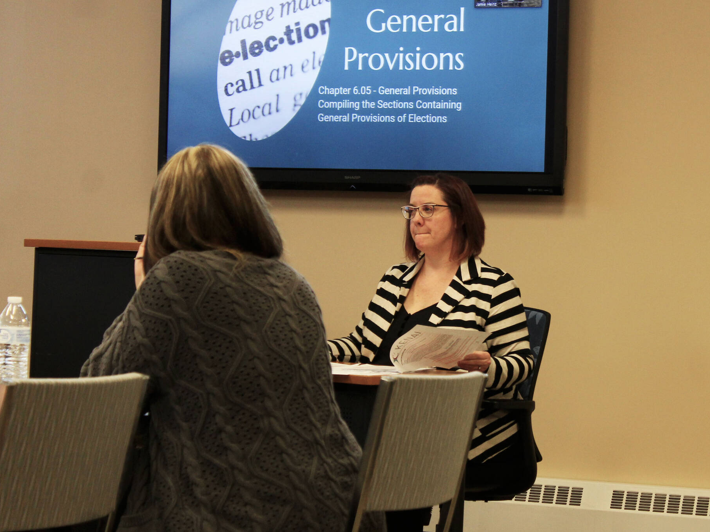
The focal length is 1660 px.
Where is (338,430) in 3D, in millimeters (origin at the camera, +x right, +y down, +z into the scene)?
(-31, 304, 3080)

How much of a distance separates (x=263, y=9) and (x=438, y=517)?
7.79 ft

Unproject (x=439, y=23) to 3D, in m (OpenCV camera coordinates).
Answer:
(0.36, -1.02, 7.04)

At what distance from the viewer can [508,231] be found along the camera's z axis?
6.99m

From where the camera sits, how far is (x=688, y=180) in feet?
21.9

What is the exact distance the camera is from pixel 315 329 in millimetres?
3084

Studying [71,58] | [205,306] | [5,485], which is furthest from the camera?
[71,58]

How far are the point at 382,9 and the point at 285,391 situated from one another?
174 inches

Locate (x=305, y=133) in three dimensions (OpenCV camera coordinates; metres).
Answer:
(-0.22, -0.59, 7.32)

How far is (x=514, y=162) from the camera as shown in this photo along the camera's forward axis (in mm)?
6844

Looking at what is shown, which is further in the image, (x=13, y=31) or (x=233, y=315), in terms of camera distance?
(x=13, y=31)

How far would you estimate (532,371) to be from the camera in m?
4.96

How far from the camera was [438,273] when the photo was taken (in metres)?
5.60

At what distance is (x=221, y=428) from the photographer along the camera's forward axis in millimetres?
2850

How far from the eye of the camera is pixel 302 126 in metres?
7.33

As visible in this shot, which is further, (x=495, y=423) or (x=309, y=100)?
(x=309, y=100)

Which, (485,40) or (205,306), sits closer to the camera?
(205,306)

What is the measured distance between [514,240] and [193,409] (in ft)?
13.9

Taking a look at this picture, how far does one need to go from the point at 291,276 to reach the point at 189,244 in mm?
217

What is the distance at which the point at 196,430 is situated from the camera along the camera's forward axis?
2864 mm

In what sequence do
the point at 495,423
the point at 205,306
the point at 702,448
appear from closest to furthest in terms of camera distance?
the point at 205,306
the point at 495,423
the point at 702,448

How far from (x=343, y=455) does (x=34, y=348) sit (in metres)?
1.65

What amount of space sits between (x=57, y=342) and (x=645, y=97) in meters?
3.15
